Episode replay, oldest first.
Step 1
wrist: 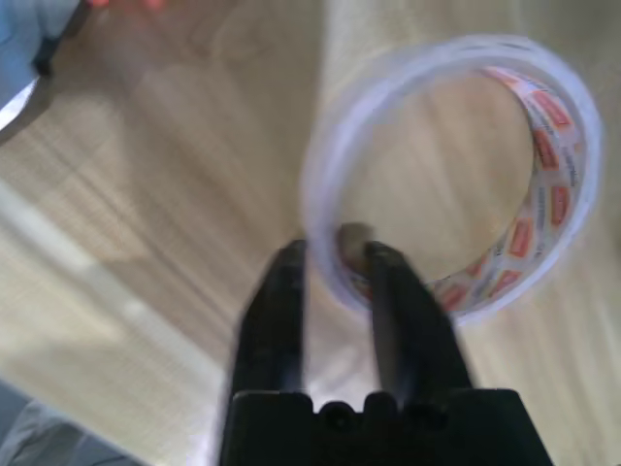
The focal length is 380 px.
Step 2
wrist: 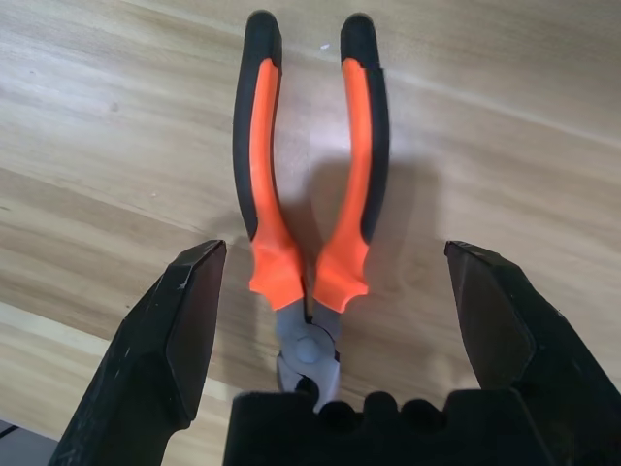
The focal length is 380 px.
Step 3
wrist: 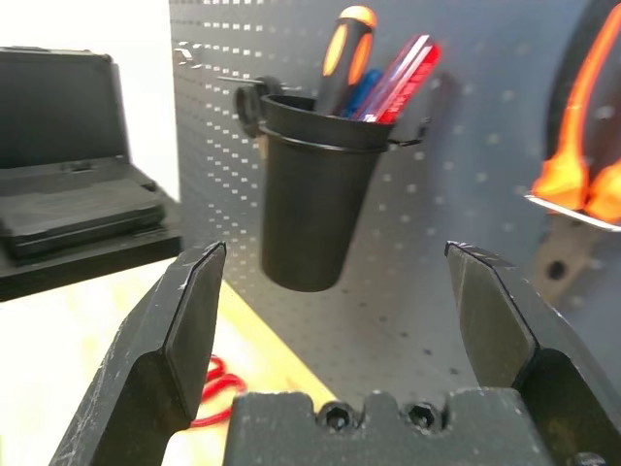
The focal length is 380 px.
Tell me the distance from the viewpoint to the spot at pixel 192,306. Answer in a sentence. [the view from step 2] The distance between the lens and the spot at pixel 192,306 is 9.5 cm.
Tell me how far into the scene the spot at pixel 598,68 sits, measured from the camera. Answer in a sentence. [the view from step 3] The estimated depth of the spot at pixel 598,68 from the camera is 18.7 cm.
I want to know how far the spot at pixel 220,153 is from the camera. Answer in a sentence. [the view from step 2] The distance from the camera to the spot at pixel 220,153 comes out to 15.0 cm.
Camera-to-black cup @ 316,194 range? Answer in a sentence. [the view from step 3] Seen from the camera, the black cup @ 316,194 lies at a depth of 23.0 cm.
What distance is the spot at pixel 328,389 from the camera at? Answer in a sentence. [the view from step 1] The camera depth at the spot at pixel 328,389 is 14.9 cm.
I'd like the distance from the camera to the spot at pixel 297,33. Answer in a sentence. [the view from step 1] The camera is separated from the spot at pixel 297,33 by 9.4 cm.
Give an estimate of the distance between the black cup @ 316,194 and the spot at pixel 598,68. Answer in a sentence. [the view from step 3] The spot at pixel 598,68 lies at a distance from the black cup @ 316,194 of about 15.4 cm.
